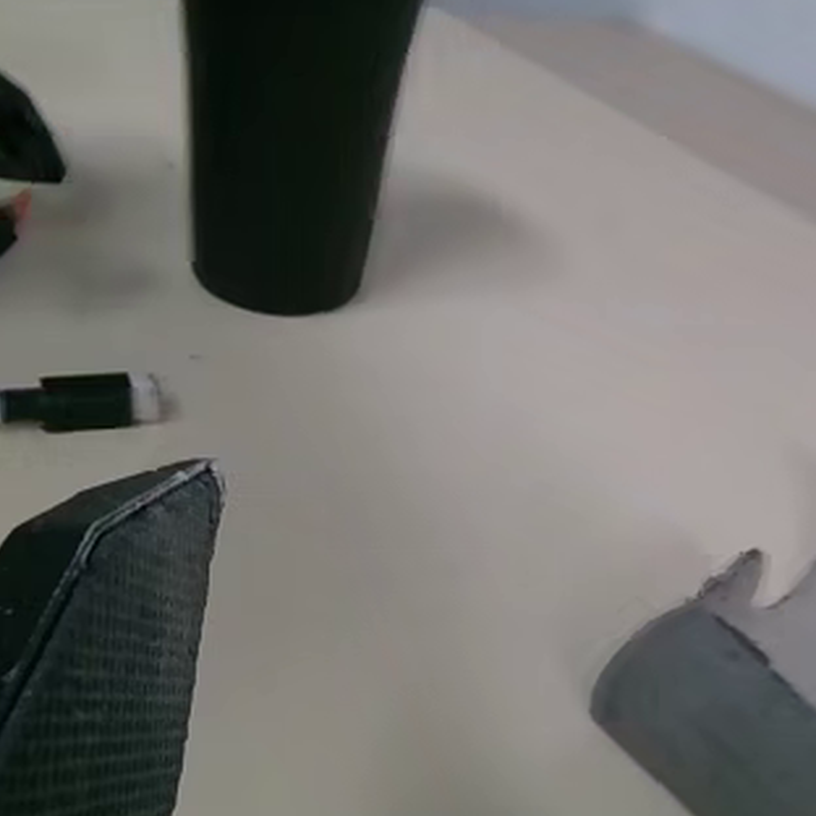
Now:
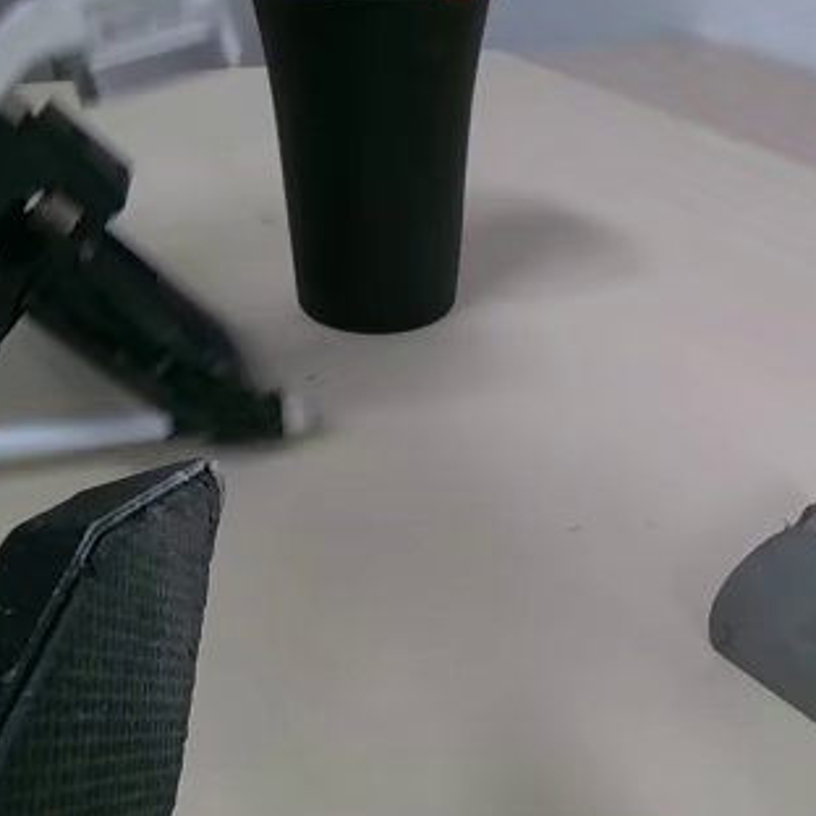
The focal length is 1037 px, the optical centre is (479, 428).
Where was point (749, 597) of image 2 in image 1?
[638, 676]
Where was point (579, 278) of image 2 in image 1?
[495, 276]
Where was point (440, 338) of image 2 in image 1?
[339, 327]
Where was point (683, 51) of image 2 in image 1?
[626, 36]
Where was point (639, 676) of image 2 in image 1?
[513, 747]
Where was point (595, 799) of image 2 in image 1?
out of view
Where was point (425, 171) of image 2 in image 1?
[343, 147]
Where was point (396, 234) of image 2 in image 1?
[304, 211]
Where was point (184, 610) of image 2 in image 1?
on the gripper
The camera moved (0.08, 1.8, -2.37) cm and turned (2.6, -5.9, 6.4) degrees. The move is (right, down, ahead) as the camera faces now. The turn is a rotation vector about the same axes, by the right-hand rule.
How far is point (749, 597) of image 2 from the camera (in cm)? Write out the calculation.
Match in image 1: (638, 676)
Lens distortion: small
Without the rotation = (638, 676) rotated by (-2.6, 5.9, -6.4) degrees = (782, 706)
Parallax in y = 706 - 597 = 109 px
Pixels from centre = 706 - 428 = 278 px
Depth = (focal length * move down - pixels from centre * move ahead) / parallax = (1037 * 1.8 - 278 * (-2.37)) / 109 = (1866.6 - (-658.86)) / 109 = 2525.46 / 109 = 23.2 cm
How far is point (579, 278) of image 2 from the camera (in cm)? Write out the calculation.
Match in image 1: (495, 276)
Lens distortion: small
Without the rotation = (495, 276) rotated by (-2.6, 5.9, -6.4) degrees = (587, 316)
Parallax in y = 316 - 278 = 38 px
Pixels from centre = 316 - 428 = -112 px
Depth = (focal length * move down - pixels from centre * move ahead) / parallax = (1037 * 1.8 - (-112) * (-2.37)) / 38 = (1866.6 - 265.44) / 38 = 1601.16 / 38 = 42.1 cm
